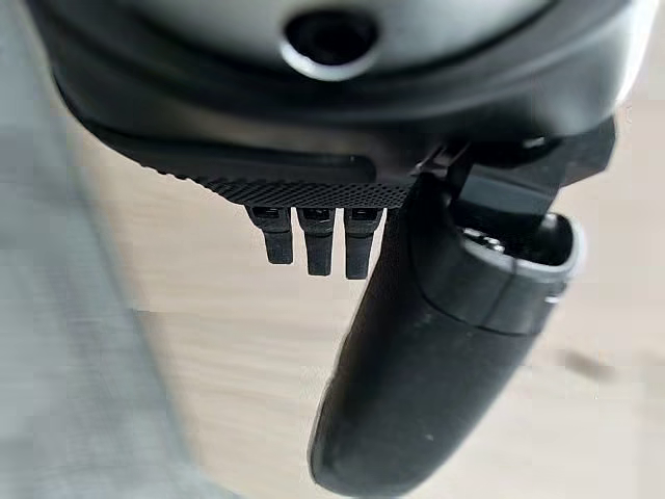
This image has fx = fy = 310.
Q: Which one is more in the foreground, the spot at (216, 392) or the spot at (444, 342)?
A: the spot at (444, 342)
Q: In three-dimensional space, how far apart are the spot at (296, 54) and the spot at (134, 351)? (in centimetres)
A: 68.7 cm
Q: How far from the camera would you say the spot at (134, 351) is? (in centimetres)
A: 57.8 cm
